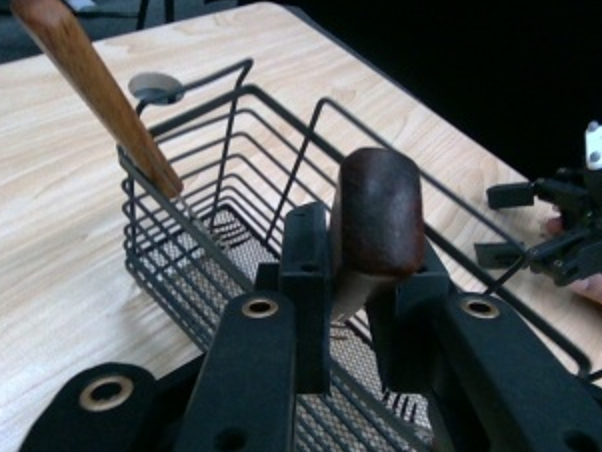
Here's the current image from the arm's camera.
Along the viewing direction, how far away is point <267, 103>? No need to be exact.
Approximately 22 cm

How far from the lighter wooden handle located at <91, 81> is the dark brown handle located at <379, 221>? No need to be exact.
Approximately 9 cm

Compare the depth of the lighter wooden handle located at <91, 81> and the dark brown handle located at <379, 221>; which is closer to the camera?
The dark brown handle

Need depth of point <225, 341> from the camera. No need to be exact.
Approximately 7 cm

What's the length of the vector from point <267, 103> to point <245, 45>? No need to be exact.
Approximately 30 cm

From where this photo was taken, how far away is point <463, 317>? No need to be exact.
Approximately 7 cm

